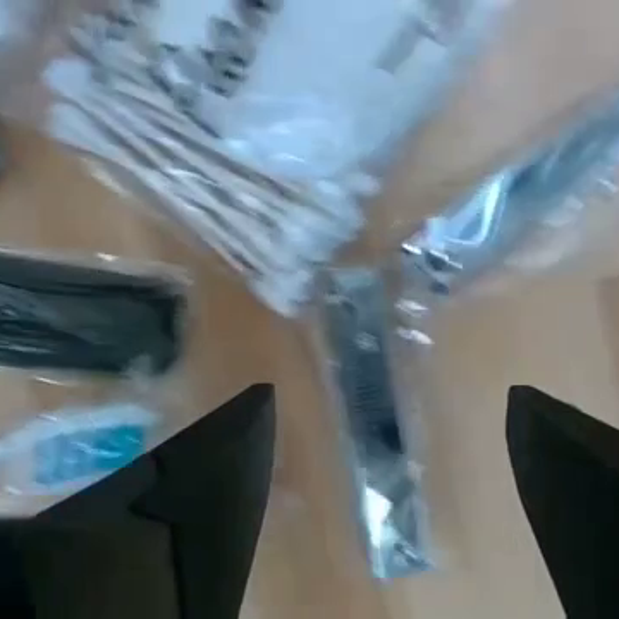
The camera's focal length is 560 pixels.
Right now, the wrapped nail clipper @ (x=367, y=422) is 4.1 cm from the gripper tips.
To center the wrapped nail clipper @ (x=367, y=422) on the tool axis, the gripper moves 0.3 cm left and 2.4 cm down.
